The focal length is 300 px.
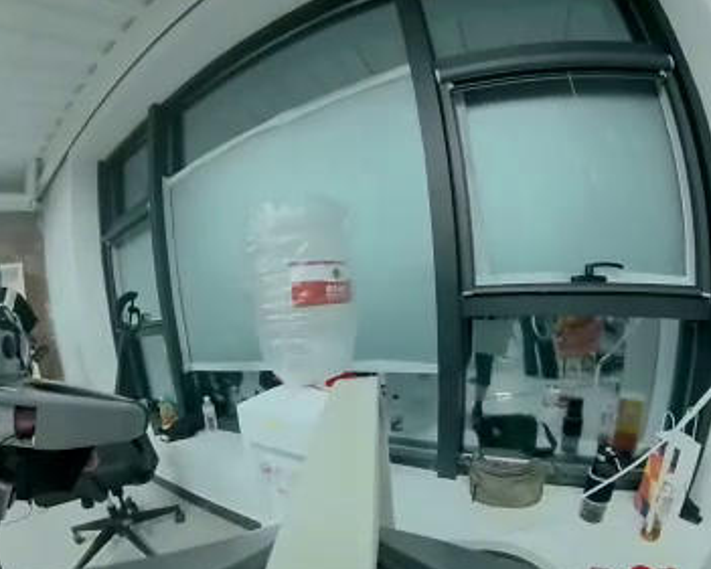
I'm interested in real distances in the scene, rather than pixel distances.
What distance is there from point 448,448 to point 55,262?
11.295 ft

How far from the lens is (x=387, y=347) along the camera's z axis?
1.233 meters

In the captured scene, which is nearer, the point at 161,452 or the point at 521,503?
the point at 521,503

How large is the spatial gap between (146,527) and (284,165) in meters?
2.042

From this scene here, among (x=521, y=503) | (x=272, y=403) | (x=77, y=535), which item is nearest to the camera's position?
(x=272, y=403)

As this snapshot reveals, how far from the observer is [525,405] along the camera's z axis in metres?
1.147

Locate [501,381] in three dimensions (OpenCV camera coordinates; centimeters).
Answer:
(61.6, 37.7, 117.2)

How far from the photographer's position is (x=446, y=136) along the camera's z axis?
1080 mm

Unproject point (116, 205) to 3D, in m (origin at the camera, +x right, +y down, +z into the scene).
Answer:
(-2.007, -0.797, 2.263)

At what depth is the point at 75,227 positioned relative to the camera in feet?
6.632

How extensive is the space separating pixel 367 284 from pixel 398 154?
0.524 metres

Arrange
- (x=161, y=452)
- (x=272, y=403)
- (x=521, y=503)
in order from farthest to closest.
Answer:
(x=161, y=452) → (x=521, y=503) → (x=272, y=403)

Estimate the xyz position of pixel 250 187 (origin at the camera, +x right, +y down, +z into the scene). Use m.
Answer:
(-0.524, -0.513, 1.543)

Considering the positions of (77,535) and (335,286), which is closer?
(335,286)

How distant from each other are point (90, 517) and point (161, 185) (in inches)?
85.28

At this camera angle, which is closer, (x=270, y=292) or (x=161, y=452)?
(x=270, y=292)

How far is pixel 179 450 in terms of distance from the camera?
1.396 m

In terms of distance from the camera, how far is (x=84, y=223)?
208.5cm

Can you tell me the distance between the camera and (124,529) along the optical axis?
89.7 centimetres

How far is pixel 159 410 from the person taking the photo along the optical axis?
163.7cm

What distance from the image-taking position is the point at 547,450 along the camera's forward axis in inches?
42.50

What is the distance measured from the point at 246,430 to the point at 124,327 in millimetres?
864

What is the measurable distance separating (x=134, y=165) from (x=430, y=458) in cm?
287.6
